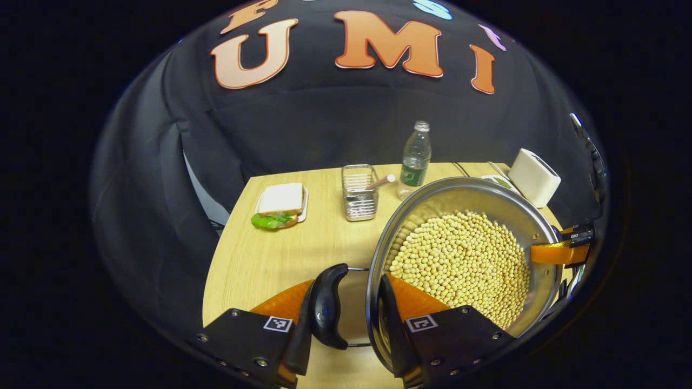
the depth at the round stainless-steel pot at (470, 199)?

18.8 centimetres

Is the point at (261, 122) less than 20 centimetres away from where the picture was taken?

no

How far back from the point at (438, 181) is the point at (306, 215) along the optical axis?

24.0 centimetres

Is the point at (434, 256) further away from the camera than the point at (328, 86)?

no

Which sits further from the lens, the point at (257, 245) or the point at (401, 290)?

the point at (257, 245)

